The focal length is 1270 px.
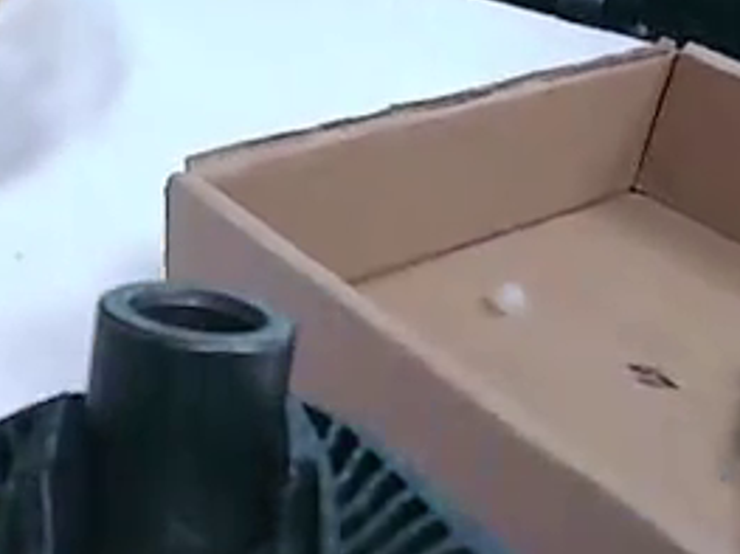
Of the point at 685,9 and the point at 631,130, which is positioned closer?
the point at 631,130

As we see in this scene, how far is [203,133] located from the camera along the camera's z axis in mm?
374

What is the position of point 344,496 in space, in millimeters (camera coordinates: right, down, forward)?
(-2, 19, 112)

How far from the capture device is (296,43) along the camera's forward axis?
44.3 cm

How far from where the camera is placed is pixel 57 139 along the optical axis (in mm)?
360

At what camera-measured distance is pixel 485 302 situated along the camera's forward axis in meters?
0.281

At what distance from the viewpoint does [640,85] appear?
304 millimetres

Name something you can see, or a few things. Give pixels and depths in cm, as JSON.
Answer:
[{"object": "black cylindrical sleeve", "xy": [189, 516], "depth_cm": 11.6}]

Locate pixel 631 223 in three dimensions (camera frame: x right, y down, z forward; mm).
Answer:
(62, -13, 313)

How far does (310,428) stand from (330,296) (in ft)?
0.262

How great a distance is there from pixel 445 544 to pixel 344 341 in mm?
100

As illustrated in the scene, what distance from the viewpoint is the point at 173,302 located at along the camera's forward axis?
0.127 meters

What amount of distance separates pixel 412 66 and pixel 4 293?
0.192 meters

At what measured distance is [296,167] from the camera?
0.250 metres

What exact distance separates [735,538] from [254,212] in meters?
0.102

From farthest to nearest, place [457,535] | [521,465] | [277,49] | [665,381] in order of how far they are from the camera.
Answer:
[277,49] → [665,381] → [521,465] → [457,535]

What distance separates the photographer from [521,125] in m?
0.288

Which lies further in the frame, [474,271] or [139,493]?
[474,271]
